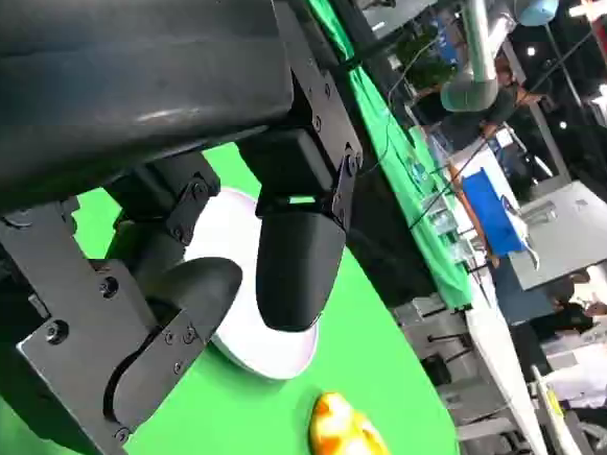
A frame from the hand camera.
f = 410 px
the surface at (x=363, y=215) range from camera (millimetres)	1000
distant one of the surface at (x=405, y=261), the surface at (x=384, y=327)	surface at (x=405, y=261)
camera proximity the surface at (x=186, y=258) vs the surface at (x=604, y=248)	surface at (x=186, y=258)
